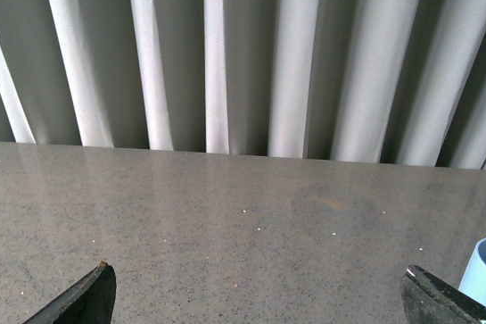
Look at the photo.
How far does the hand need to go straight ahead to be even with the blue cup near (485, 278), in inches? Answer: 6.2 in along the approach axis.
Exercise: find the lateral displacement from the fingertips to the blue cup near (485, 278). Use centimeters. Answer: From here, 22.3 cm to the right.
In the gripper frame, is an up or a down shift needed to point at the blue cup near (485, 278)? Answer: Shift down.
